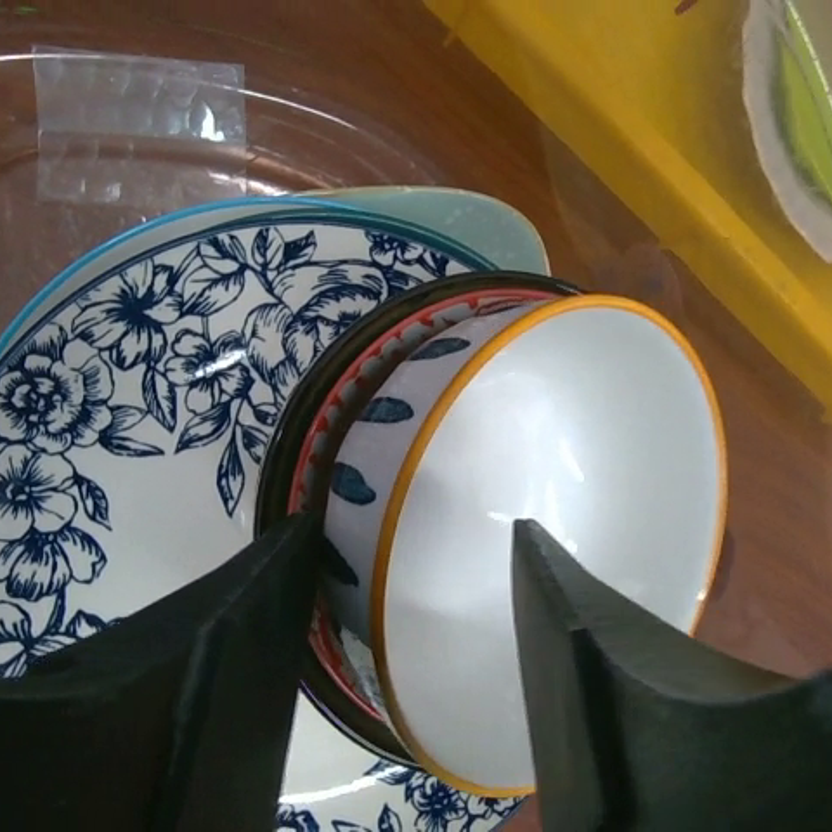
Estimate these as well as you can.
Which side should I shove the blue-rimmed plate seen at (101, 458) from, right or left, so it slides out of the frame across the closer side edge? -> right
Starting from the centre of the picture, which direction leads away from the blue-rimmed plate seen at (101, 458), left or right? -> right
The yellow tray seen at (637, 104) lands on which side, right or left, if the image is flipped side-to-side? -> left
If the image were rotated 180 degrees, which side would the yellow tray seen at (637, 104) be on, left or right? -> left
